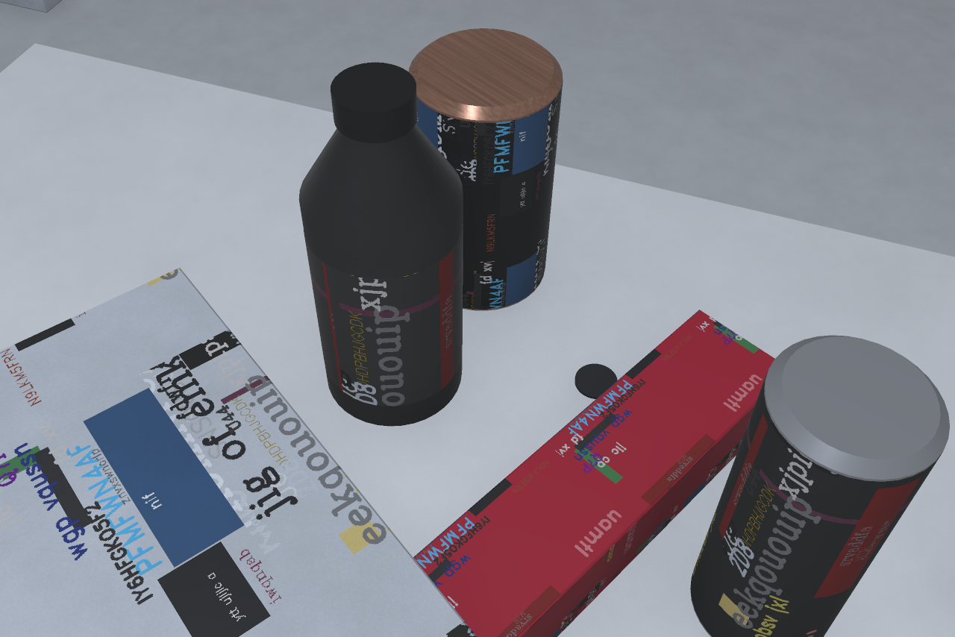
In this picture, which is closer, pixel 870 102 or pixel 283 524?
pixel 283 524

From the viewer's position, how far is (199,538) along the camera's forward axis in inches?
13.21

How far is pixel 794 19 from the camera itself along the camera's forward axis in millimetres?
1879

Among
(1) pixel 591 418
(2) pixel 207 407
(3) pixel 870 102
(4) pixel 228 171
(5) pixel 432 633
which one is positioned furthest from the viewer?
(3) pixel 870 102

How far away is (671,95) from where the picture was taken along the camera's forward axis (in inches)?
67.24

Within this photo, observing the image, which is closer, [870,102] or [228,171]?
[228,171]

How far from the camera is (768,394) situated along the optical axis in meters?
0.291

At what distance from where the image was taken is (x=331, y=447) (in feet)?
1.421

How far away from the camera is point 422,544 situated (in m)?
0.402

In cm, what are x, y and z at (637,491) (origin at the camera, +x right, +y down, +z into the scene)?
(6.1, 6.6, 37.6)

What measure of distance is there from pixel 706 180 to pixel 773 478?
1.318m

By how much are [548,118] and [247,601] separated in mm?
225

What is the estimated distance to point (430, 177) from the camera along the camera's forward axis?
0.362 meters

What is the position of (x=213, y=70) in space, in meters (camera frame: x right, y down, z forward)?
(-0.464, -0.437, 1.736)

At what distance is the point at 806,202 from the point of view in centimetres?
152.5

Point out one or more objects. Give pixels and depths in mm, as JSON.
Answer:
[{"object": "can", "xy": [495, 152], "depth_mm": 411}, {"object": "box", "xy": [600, 486], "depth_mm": 378}]

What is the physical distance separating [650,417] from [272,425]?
150 mm

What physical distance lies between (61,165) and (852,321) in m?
0.436
